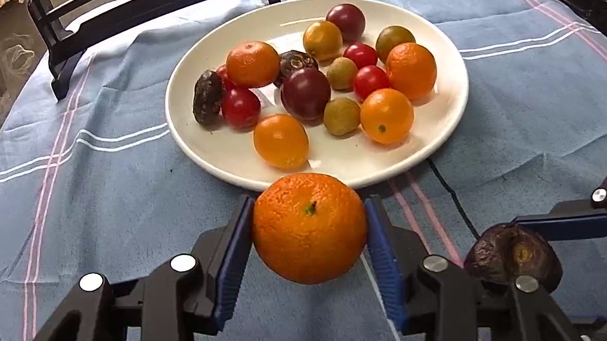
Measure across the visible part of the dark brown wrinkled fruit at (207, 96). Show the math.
Real size ≈ 4.3 cm
Edge pixels: (205, 126), (210, 70)
Size in the image = √((210 - 205)² + (126 - 70)²) = 56 px
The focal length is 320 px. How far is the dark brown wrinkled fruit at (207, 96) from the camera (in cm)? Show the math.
Depth = focal length × real size / size in the image = 320 × 4.3 / 56 = 24.6 cm
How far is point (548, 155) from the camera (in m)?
0.18
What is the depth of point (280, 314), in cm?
15.1
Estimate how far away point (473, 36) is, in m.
0.32
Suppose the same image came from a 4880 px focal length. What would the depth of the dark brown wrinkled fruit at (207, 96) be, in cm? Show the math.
Depth = focal length × real size / size in the image = 4880 × 4.3 / 56 = 374.7 cm
